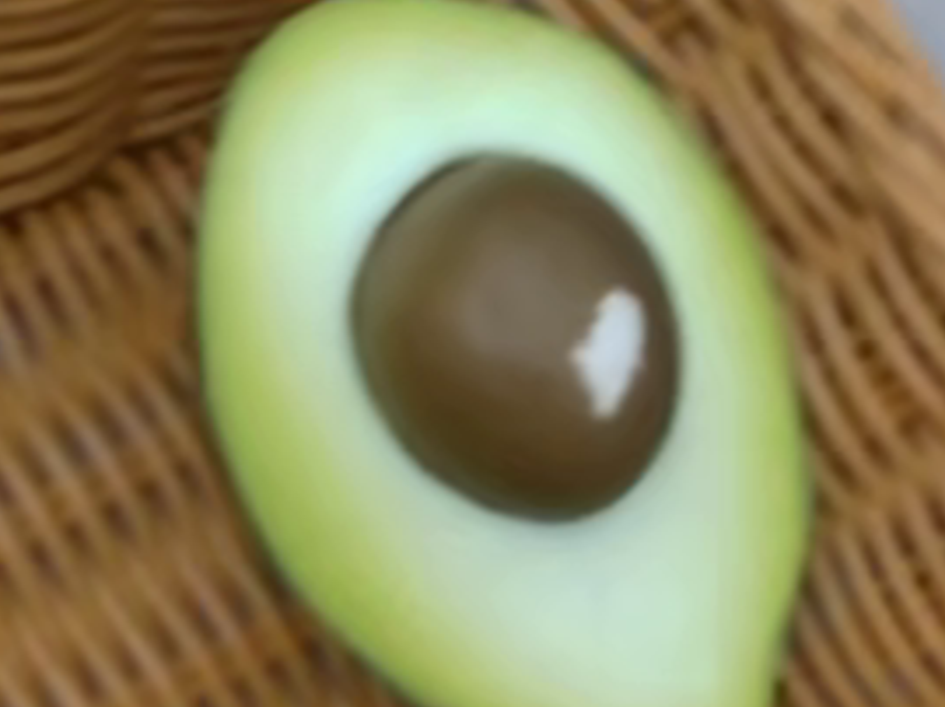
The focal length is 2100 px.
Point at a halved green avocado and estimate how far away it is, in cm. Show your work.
Location: (512, 386)
Edges: (208, 391), (792, 391)
Apparent size = 792 − 208 = 584 px
Real size ≈ 6.0 cm
Distance from the camera = focal length × real size / apparent size = 2100 × 6.0 / 584 = 21.6 cm
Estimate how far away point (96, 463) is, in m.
0.235
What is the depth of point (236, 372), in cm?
20.4
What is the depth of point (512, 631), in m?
0.208
